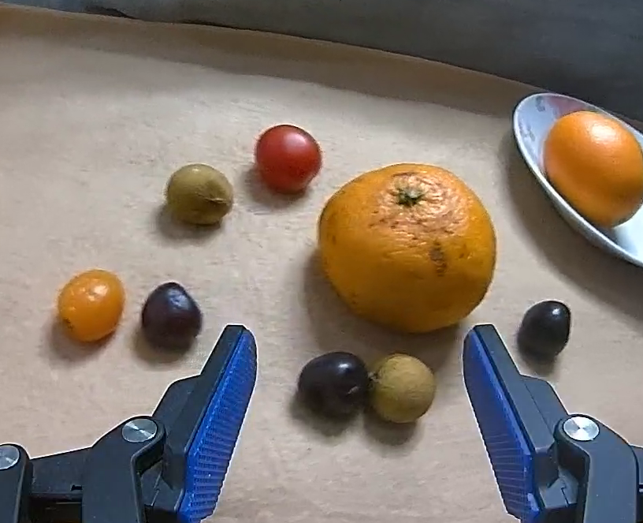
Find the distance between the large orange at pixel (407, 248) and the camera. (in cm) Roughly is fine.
17cm.
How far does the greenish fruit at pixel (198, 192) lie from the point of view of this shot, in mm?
199mm.
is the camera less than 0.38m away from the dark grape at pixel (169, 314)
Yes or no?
Yes.
